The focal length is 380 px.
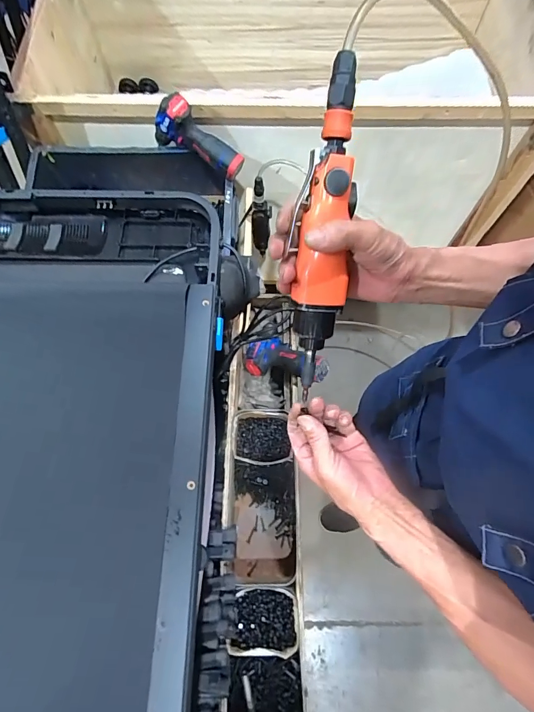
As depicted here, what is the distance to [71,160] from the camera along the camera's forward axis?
35.76 inches

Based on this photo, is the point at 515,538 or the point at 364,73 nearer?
the point at 515,538

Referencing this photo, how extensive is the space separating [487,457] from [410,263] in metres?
0.182

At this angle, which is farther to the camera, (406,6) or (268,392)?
(406,6)

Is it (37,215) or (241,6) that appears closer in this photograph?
(37,215)

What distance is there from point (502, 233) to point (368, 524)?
1.069 m

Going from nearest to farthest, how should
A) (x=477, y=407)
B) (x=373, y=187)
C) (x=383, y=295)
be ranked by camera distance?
(x=477, y=407)
(x=383, y=295)
(x=373, y=187)

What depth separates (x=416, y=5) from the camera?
1.118 metres

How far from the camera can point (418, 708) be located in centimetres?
113.3

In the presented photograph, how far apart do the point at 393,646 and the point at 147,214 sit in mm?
1377

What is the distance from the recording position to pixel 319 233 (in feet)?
1.049

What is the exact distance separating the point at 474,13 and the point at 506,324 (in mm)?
1438

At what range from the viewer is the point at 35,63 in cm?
89.0

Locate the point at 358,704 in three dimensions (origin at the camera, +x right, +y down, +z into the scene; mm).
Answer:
(271, 1026, 1128)

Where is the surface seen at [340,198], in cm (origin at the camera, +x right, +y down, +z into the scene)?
(6.4, -13.7, 33.4)

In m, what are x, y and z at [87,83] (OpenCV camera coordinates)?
(-0.531, -0.804, 1.130)

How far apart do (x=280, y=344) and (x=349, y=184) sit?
0.551 m

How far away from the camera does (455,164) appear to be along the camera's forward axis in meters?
1.005

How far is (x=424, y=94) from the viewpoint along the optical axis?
4.424 ft

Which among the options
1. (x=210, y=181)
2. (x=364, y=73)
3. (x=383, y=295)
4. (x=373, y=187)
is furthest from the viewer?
(x=364, y=73)

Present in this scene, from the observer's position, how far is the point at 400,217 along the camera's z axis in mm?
1161

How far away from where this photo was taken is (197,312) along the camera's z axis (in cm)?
57.6

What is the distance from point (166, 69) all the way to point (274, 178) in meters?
0.675
